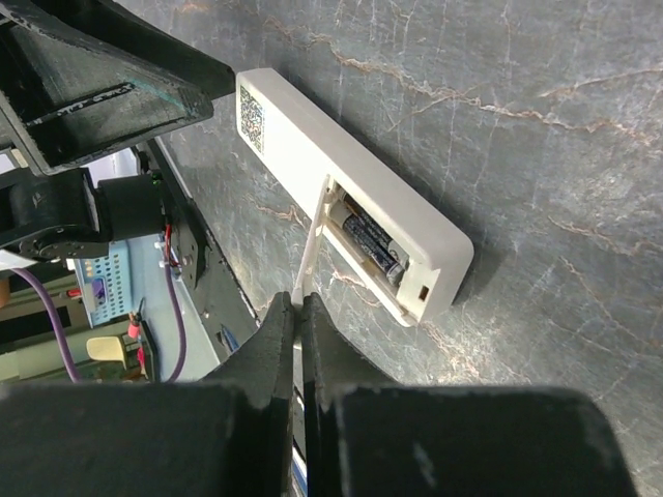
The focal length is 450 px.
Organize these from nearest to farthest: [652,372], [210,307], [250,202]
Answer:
[652,372], [250,202], [210,307]

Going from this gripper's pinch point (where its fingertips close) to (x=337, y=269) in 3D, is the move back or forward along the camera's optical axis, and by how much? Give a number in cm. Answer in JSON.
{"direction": "forward", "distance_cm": 7.5}

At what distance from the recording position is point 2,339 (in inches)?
172.77

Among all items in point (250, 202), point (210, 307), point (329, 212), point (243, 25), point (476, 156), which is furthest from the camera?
point (210, 307)

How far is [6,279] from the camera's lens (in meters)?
1.268

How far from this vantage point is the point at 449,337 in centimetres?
16.9

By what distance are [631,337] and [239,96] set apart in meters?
0.188

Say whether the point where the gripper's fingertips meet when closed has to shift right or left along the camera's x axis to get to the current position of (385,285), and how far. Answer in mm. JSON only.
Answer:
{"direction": "right", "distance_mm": 30}

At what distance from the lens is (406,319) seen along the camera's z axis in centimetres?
15.7

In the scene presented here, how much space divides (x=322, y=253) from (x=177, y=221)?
239mm

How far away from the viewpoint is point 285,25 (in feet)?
0.709

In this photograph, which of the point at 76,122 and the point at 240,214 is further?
the point at 240,214

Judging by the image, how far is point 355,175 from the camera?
16.0 centimetres

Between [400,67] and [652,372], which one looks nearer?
[652,372]

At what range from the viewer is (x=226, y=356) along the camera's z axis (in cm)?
39.6

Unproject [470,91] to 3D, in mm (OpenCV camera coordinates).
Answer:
(42, -48, 139)

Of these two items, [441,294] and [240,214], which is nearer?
[441,294]

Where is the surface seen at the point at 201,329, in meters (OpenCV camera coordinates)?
(-0.137, 0.085, 0.462)

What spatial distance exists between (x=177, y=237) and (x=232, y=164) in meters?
0.161

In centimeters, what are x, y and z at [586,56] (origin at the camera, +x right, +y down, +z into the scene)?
(6.1, -4.6, 11.0)

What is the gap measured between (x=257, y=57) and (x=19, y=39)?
0.372ft

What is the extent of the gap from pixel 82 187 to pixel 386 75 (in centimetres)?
33.2

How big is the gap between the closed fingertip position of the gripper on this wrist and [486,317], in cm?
6.2

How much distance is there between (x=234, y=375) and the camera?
0.079 metres

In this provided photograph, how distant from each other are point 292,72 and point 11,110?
12.6 cm

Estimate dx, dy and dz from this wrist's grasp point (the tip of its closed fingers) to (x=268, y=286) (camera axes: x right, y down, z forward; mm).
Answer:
(-32, 8, 150)

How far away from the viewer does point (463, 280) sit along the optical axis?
0.516ft
